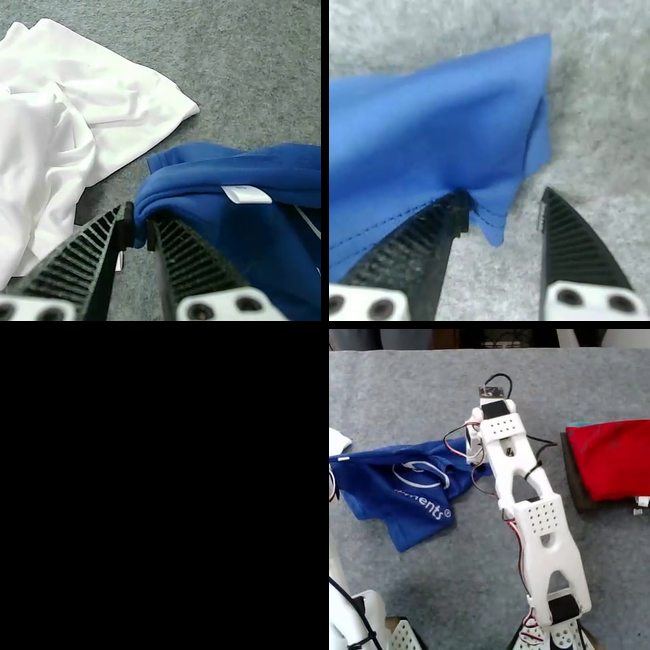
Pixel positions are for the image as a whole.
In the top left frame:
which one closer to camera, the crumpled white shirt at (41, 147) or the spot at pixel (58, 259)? The spot at pixel (58, 259), it seems.
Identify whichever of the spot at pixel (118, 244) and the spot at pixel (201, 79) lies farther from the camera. It's the spot at pixel (201, 79).
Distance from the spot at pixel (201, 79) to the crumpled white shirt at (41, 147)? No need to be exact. Approximately 16 centimetres.
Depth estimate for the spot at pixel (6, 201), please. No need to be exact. Looks like 21 centimetres.
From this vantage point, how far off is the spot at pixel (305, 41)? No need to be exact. The camera is 30 centimetres from the spot at pixel (305, 41).
